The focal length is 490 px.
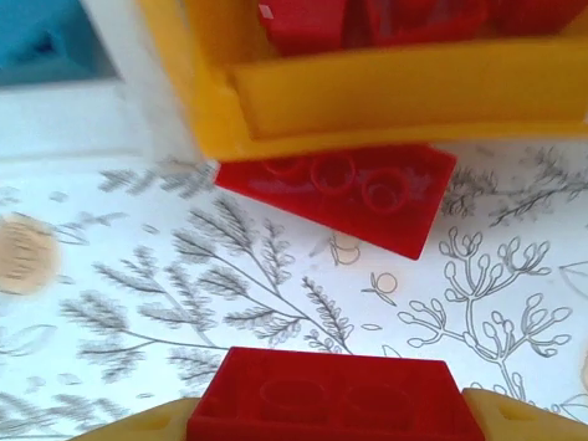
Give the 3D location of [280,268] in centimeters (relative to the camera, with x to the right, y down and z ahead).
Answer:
(-0.5, 1.7, 16.7)

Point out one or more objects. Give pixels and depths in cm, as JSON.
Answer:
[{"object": "orange-yellow bin", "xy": [419, 101], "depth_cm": 11.7}, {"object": "white bin", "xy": [22, 124], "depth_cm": 14.9}]

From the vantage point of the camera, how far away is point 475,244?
15.7 centimetres

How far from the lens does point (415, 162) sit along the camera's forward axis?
13.6cm

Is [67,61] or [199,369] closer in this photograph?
[67,61]

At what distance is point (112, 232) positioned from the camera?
0.176m

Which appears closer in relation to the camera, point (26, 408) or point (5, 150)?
point (5, 150)

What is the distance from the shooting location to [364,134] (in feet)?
0.409

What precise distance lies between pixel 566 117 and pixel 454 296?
2.65 inches

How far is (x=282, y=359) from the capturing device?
0.089m

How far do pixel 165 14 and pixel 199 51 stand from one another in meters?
0.010

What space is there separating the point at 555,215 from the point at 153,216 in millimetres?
136

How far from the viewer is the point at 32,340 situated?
0.182 metres

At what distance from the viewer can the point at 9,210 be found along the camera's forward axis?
18.2 centimetres

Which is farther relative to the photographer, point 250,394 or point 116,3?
point 116,3

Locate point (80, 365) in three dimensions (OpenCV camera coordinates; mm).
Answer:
(-78, 53, 180)

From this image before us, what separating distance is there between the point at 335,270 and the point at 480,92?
0.248ft

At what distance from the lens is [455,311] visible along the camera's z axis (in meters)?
0.159
